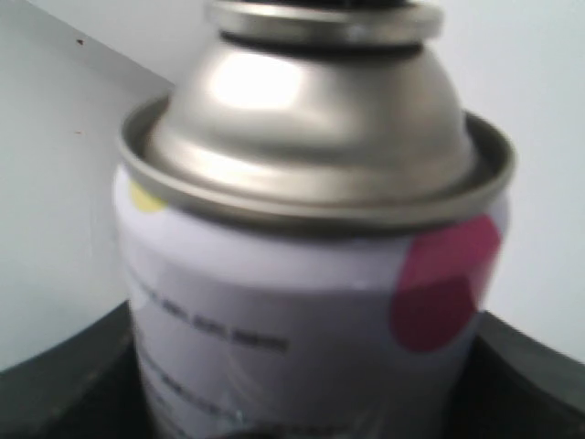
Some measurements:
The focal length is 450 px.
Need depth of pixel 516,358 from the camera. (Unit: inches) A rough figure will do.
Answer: 3 inches
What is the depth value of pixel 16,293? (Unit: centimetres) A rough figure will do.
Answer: 42 centimetres
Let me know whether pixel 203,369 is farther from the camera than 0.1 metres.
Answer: No
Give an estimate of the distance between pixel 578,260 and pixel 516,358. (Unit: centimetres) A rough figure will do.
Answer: 12 centimetres
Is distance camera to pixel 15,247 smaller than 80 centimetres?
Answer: Yes
